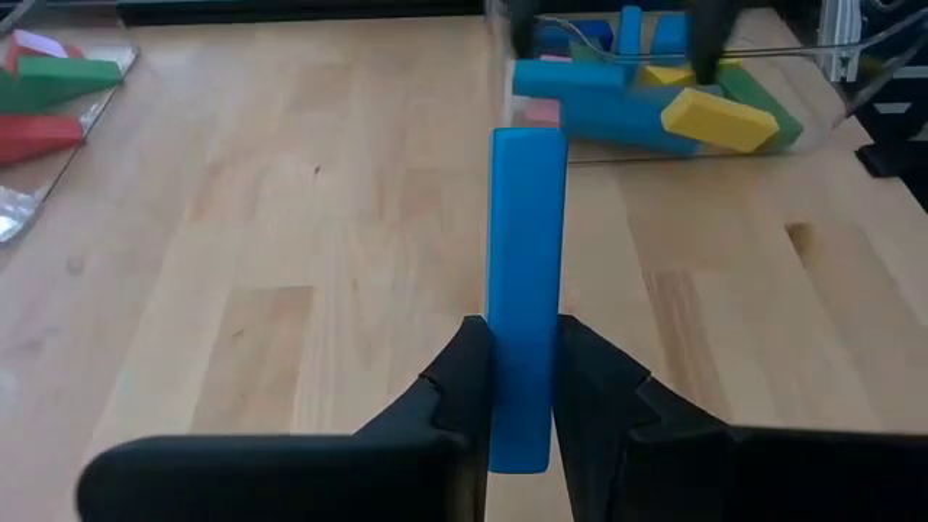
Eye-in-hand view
- How long do you think the long blue block at pixel (529, 150) is? Round it. Use a full sentence.
- A ruler laid along the long blue block at pixel (529, 150) would read about 7 centimeters.
- What's the yellow block at pixel (701, 116)'s width? Round it. Use a full sentence.
- To grasp the yellow block at pixel (701, 116), the gripper must open about 3 centimeters.
- What is the depth value of the long blue block at pixel (529, 150)? Round it. Use a full sentence.
- The range from the camera to the long blue block at pixel (529, 150) is 9 centimeters.
- Estimate depth: the yellow block at pixel (701, 116). Round it. Use a full sentence.
- The yellow block at pixel (701, 116) is at a depth of 30 centimeters.
- Please compute the straight-line distance between the long blue block at pixel (529, 150) and the yellow block at pixel (701, 116). Round it. Use a full sentence.
- Taking depth into account, the long blue block at pixel (529, 150) and the yellow block at pixel (701, 116) are 25 centimeters apart.
